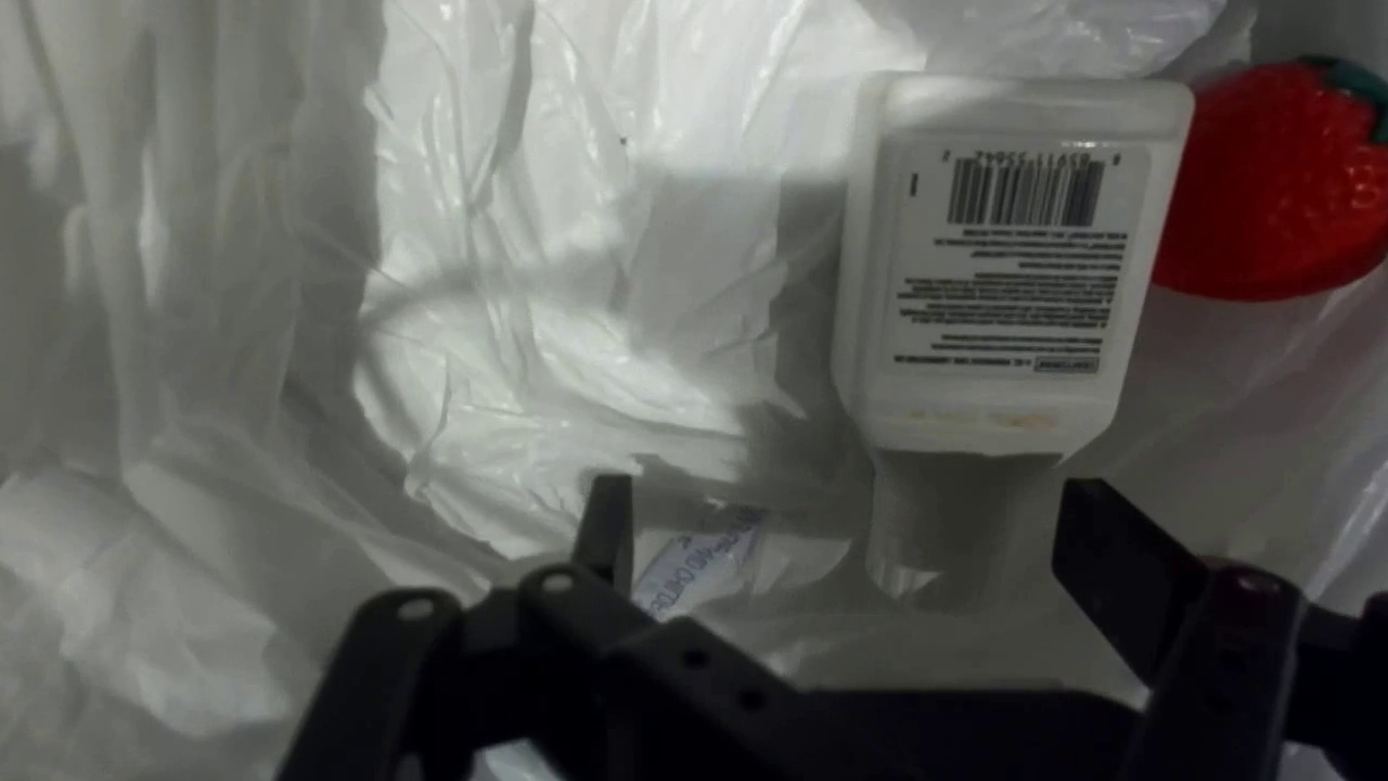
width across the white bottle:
0.058 metres
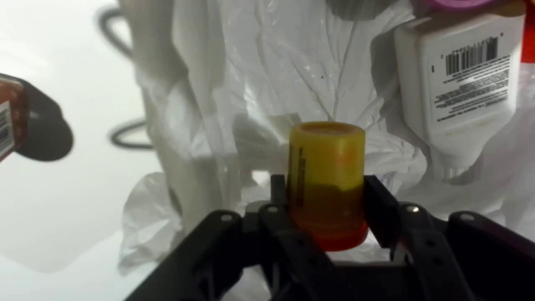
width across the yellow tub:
0.036 metres
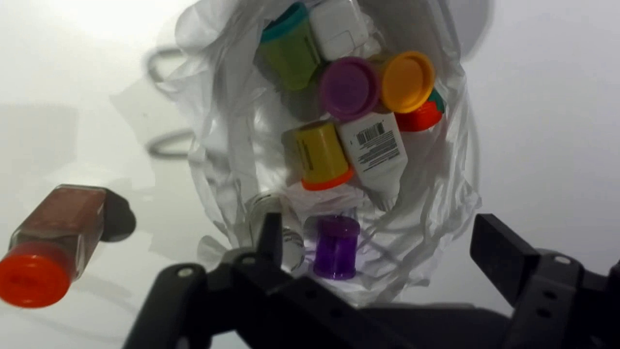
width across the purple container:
0.041 metres
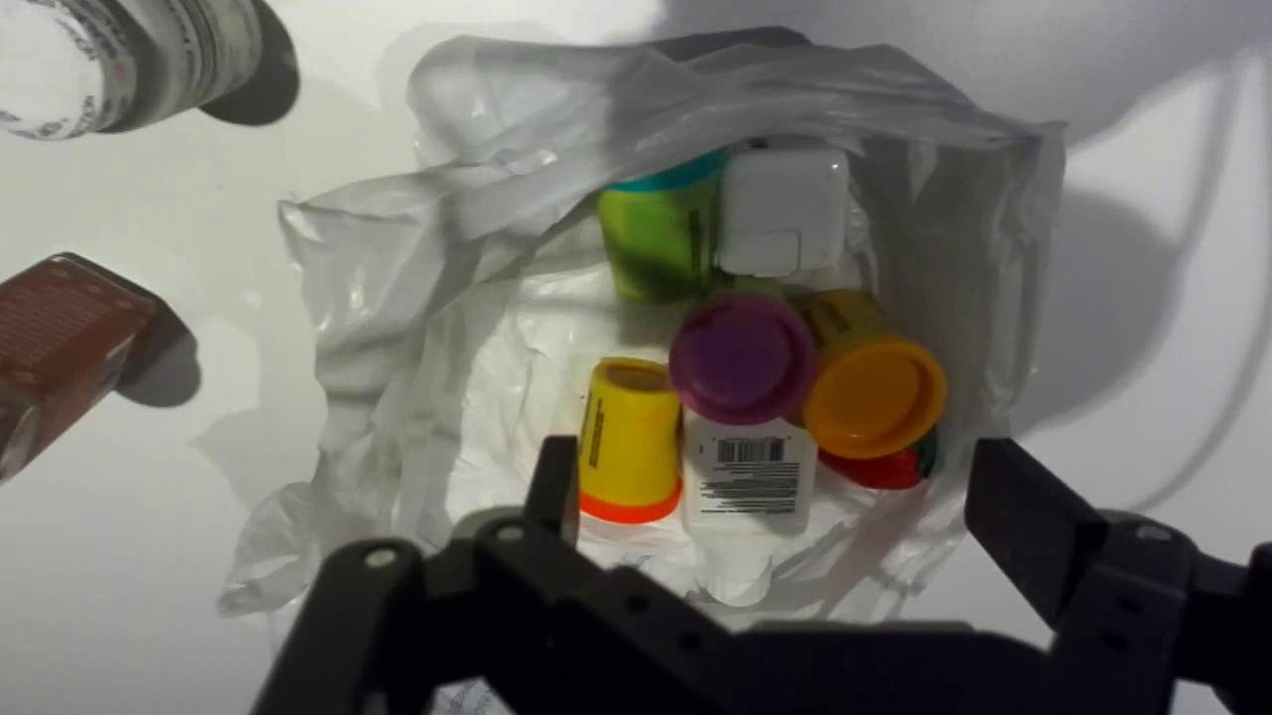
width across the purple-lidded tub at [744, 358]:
0.051 metres
